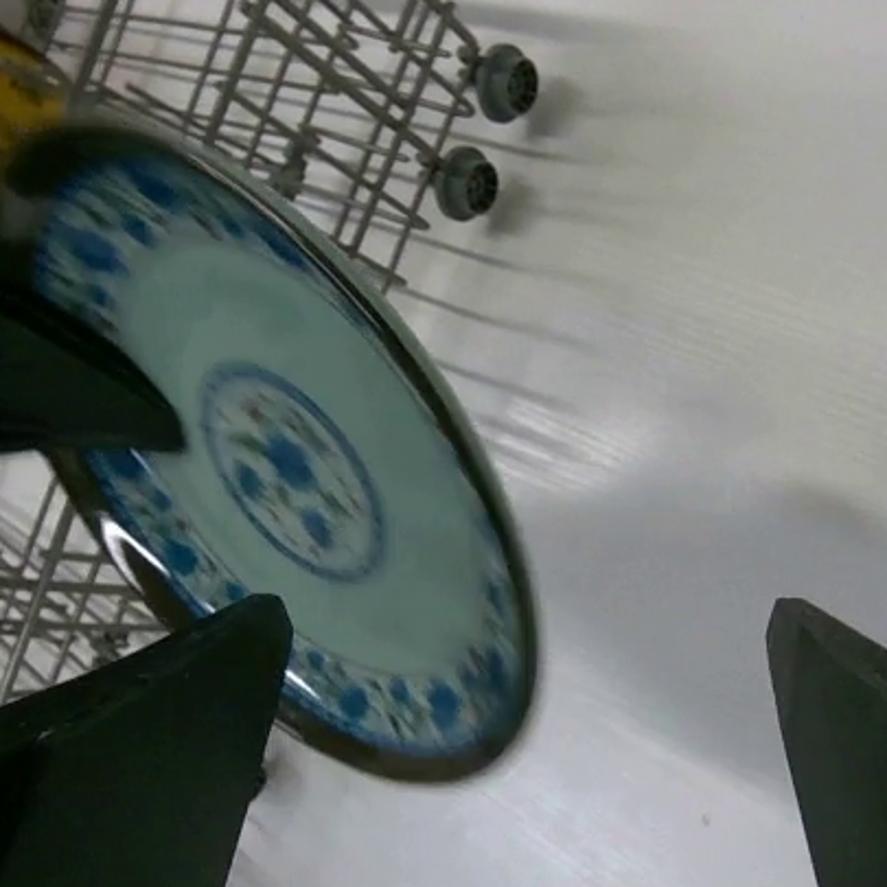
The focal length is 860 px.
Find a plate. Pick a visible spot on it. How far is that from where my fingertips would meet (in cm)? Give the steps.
Where the fingertips would meet: pixel (524, 617), depth ≈ 14.9 cm
Plate: pixel (331, 485), depth ≈ 18.0 cm
Ahead = object depth − fingertip depth = 18.0 − 14.9 = 3.1 cm
Right of the fingertips ≈ -4.2 cm
Down from the fingertips ≈ -2.4 cm
Distance = √(ahead² + right² + down²) = √(3.1² + (-4.2)² + (-2.4)²) = 5.7 cm
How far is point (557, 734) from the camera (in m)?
0.396
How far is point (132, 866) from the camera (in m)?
0.097
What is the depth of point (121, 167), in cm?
14.8
